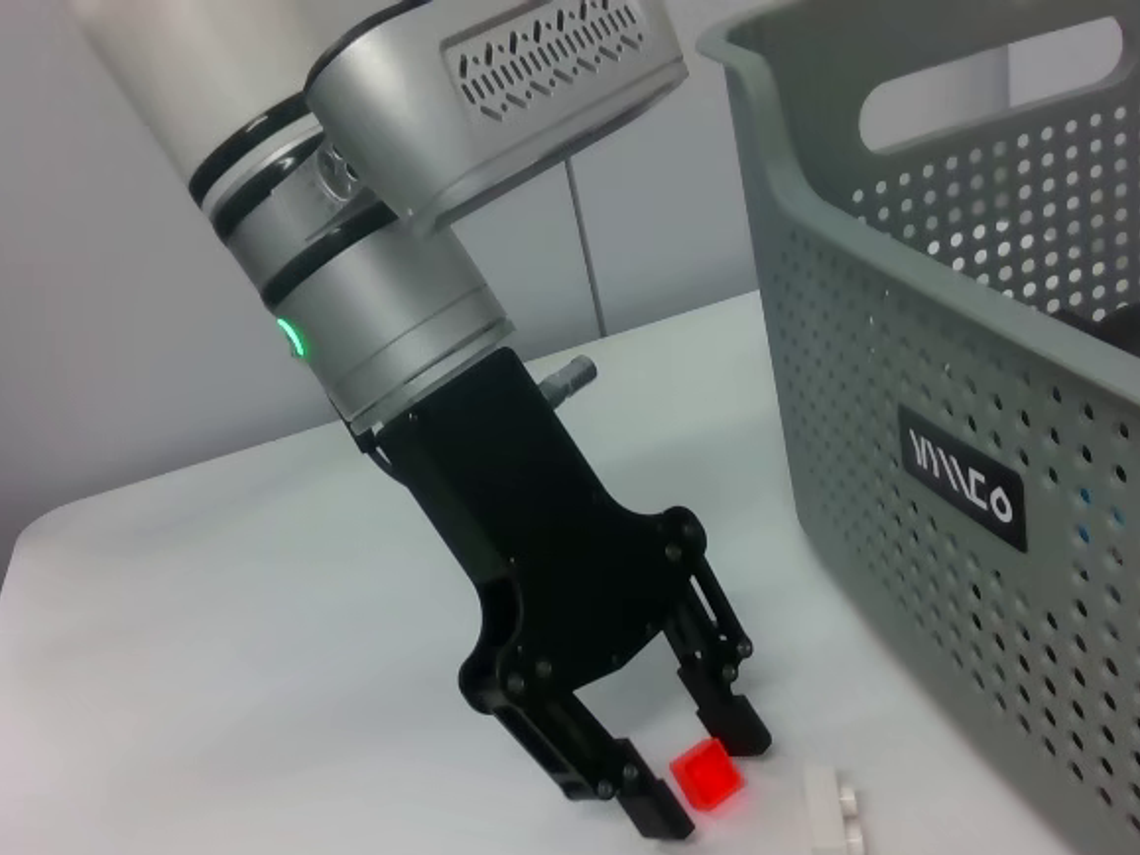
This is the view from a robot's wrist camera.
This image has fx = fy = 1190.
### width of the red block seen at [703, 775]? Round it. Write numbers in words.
two centimetres

